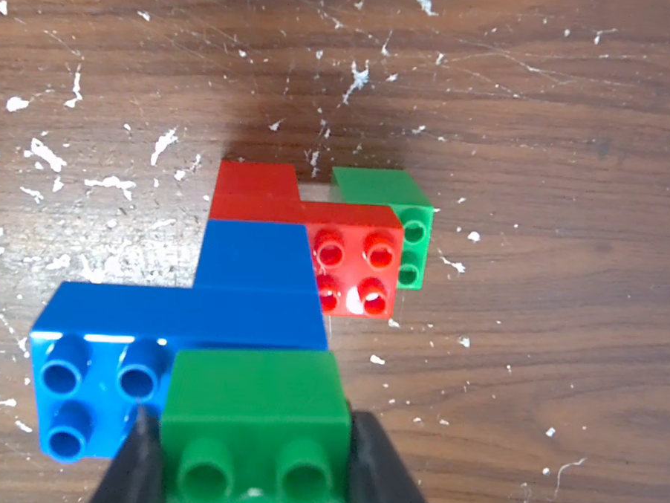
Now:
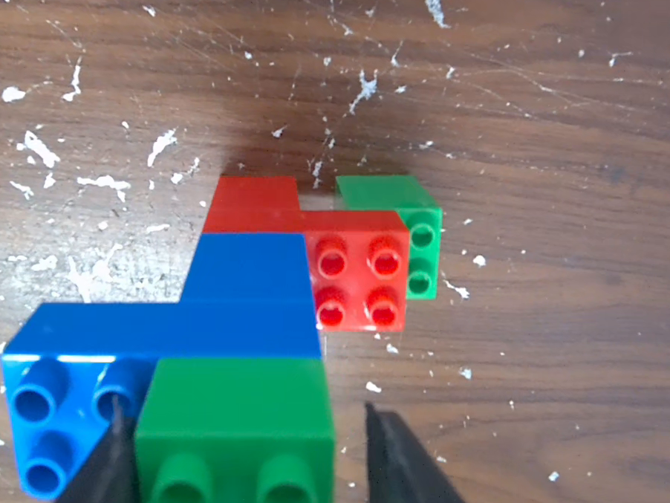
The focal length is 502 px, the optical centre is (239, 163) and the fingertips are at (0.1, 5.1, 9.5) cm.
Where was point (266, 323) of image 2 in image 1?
[274, 308]
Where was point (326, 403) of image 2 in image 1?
[336, 382]
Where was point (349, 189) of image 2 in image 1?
[345, 180]
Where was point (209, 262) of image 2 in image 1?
[217, 250]
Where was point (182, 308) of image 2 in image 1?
[194, 292]
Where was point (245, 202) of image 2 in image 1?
[248, 190]
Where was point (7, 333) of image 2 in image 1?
[28, 328]
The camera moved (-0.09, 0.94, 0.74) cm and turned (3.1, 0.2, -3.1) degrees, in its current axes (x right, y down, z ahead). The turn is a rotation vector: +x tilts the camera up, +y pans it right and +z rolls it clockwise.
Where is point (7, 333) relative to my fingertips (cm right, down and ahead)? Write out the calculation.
Match in image 1: (28, 328)
Lens distortion: small
With the camera's turn undone = (28, 328) rotated by (-3.1, -0.2, 3.1) degrees = (12, 347)
Parallax in y = 347 - 333 = 14 px
Pixels from centre = 347 - 163 = 184 px
Depth = (focal length * move down - pixels from centre * move ahead) / parallax = (502 * 0.94 - 184 * 0.74) / 14 = (471.88 - 136.16) / 14 = 335.72 / 14 = 24.0 cm
Right of the camera ≈ -11.2 cm
Down from the camera ≈ 7.6 cm
Offset = (right, down, depth) - fingertips = (-11.2, 7.6, 24.0) - (0.1, 5.1, 9.5) = (-11.3, 2.5, 14.5) cm
If I closed now, would that point be between the fingertips? no
